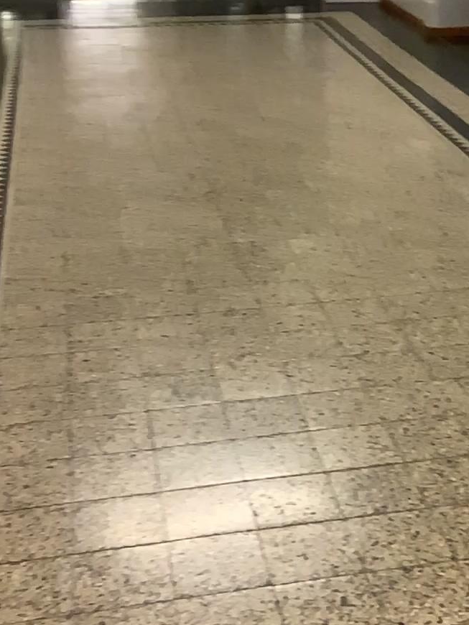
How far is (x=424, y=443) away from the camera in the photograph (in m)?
2.85

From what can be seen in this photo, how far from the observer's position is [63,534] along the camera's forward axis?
2.55 m

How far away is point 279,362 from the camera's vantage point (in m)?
3.29

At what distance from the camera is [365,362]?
10.7 ft

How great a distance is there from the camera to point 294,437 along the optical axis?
2899mm

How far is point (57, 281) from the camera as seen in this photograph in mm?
3878

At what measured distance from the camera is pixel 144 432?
295 centimetres
